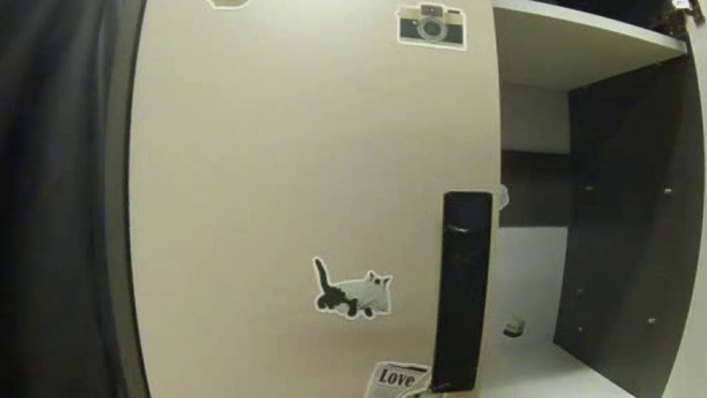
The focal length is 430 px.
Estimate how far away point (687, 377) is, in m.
0.306
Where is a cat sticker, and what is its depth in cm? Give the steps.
Pixel: (356, 299)
Opposite edges: (319, 285), (390, 302)
Apparent size = √((390 - 319)² + (302 - 285)²) = 73 px
True size ≈ 4.9 cm
Distance from the camera = focal length × true size / apparent size = 430 × 4.9 / 73 = 28.9 cm
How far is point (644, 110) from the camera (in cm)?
40.4
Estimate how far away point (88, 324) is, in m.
0.796
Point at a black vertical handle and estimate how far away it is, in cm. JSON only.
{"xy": [469, 207], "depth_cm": 23.6}
